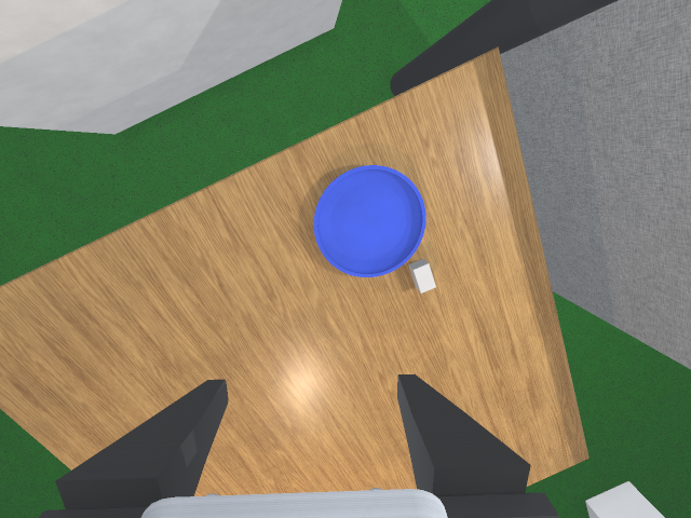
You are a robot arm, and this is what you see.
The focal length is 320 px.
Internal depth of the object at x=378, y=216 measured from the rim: 1.3 centimetres
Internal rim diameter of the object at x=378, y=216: 13.8 centimetres
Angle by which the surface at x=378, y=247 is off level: 0°
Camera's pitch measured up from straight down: 21°
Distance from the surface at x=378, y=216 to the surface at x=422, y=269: 9.5 centimetres
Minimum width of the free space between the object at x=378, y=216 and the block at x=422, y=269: 1.3 centimetres
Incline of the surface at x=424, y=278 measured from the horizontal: 0°
